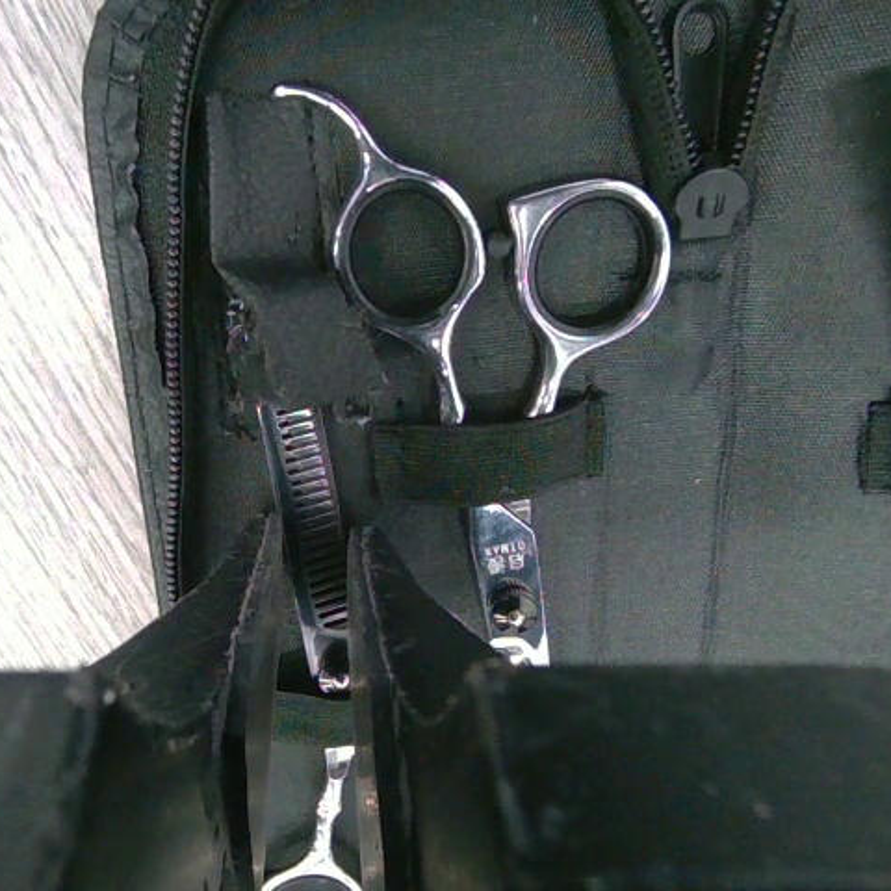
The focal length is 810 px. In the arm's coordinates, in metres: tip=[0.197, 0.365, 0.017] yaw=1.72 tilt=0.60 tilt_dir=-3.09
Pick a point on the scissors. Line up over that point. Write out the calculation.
Scissors: at (502, 537)
Where the gripper would land: (317, 529)
Gap right in the picture ≈ 0.034 m
Gap up in the picture ≈ 0.002 m
Picture right, in the arm's axes = (cos(yaw), sin(yaw)) = (cos(1.72), sin(1.72)) = (-0.149, 0.989)
Picture up, in the arm's axes = (-sin(yaw), cos(yaw)) = (-0.989, -0.149)
Move = gap right × picture right + gap up × picture up = 0.034 × (-0.149, 0.989) + 0.002 × (-0.989, -0.149) = (-0.007, 0.033) m
Target = tip + move = (0.197, 0.365) + (-0.007, 0.033) = (0.190, 0.398) m
Length of the move = √((-0.007)² + 0.033²) = 0.034 m
Lined up before moving (within 0.02 m)? 0.034 ≥ 0.02, so no
